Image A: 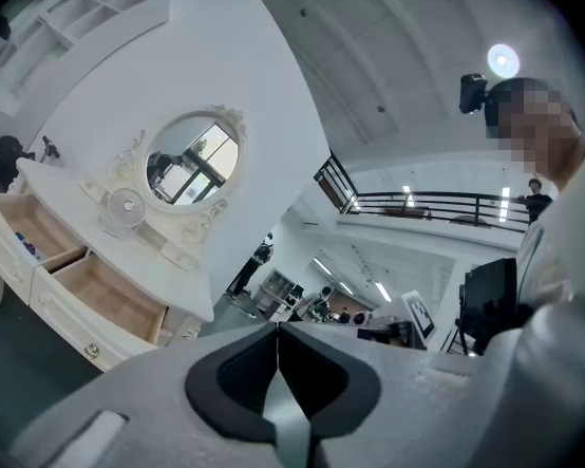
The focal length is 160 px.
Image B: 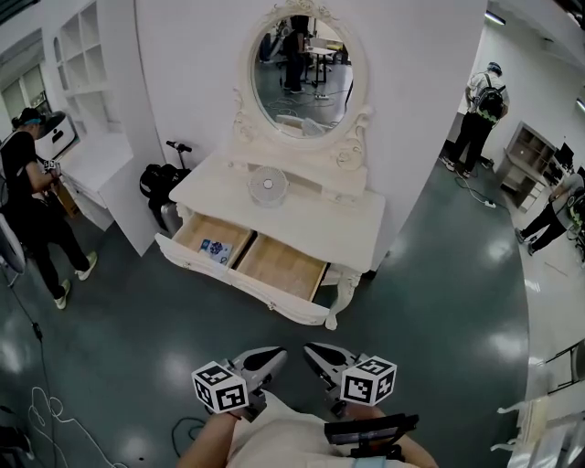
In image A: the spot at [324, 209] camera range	10.5 ft.
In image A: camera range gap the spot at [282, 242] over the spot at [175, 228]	11.5 ft.
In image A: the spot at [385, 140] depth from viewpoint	12.4 ft.
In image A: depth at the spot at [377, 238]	8.2 ft.
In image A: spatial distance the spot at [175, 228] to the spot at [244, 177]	1.6 ft.
